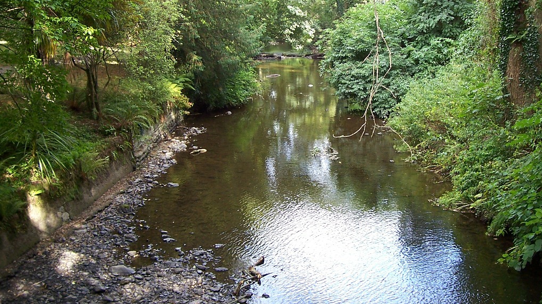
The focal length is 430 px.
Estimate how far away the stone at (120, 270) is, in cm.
616.0
